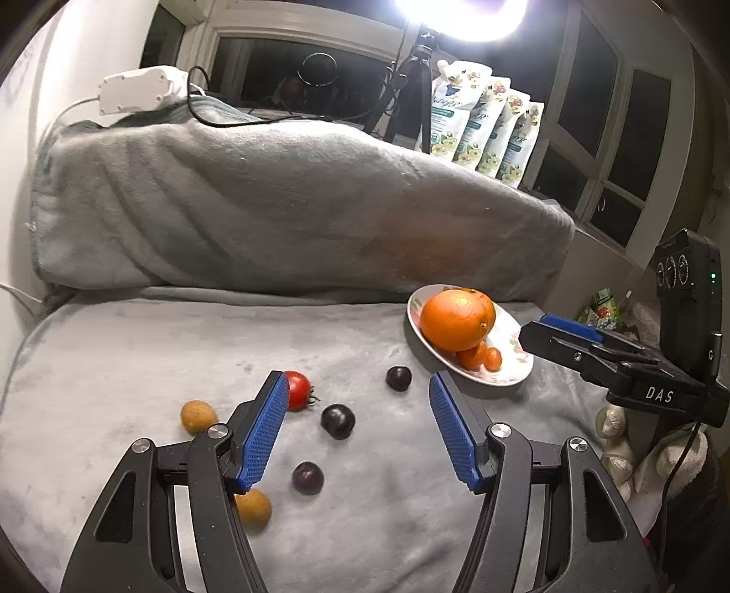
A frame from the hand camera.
<question>How far is pixel <534, 107> from the grey blanket @ <191, 346>, in millimetres?</question>
<answer>743</answer>
<question>what is distance of pixel <222, 389> to the camera
Report lengths in millimetres.</question>
<answer>215</answer>
<question>I need to know which of pixel <536, 290> and the grey blanket @ <191, 346> is farther from the camera.</question>
<answer>pixel <536, 290></answer>
<question>Measured from the camera, is pixel <572, 186> farther than pixel <260, 444>?</question>
<answer>yes</answer>
<question>How much distance separates the camera from pixel <463, 382>, in millimetres?</question>
<answer>290</answer>
<question>Relative to the camera, is pixel <229, 314> farther off than pixel <534, 107>?</question>
<answer>no</answer>
<question>How much distance lies between pixel <572, 186> and pixel <229, 314>, point to point, in millimetres?</question>
<answer>2025</answer>
